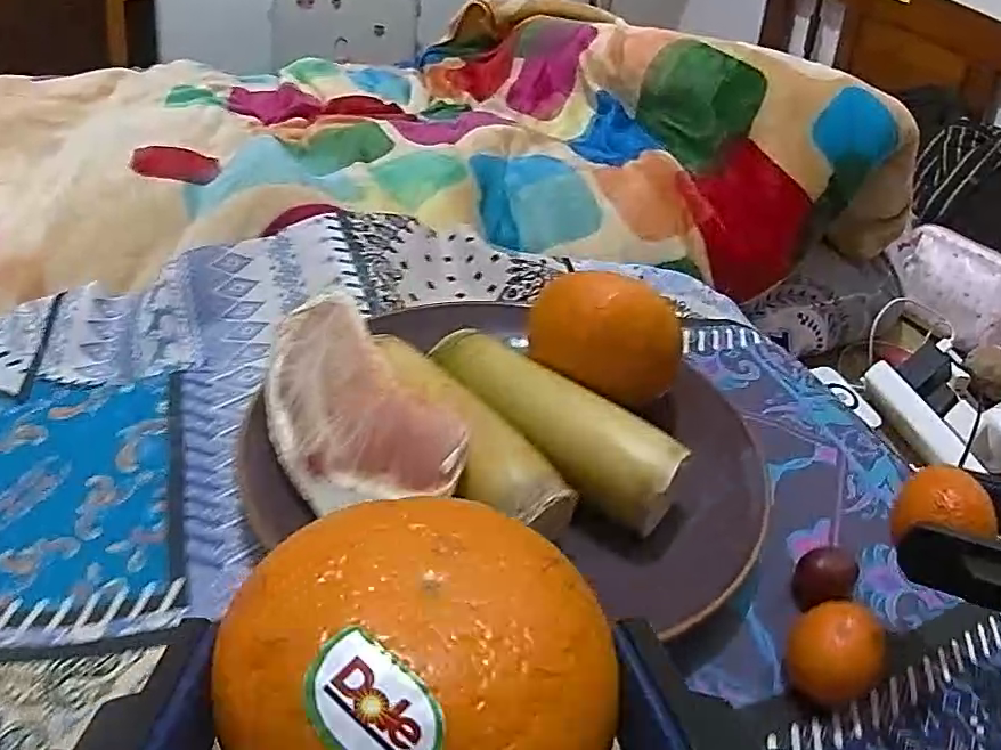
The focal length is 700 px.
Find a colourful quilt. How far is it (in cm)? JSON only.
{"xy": [416, 172], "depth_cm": 58.4}
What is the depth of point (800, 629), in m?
0.19
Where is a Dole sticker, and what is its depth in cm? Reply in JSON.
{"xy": [416, 685], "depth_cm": 8.3}
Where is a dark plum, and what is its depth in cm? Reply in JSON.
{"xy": [823, 577], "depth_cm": 21.3}
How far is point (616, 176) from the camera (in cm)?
60.9
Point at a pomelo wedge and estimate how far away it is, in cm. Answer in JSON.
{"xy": [359, 423], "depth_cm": 22.4}
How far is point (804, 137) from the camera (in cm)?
55.2
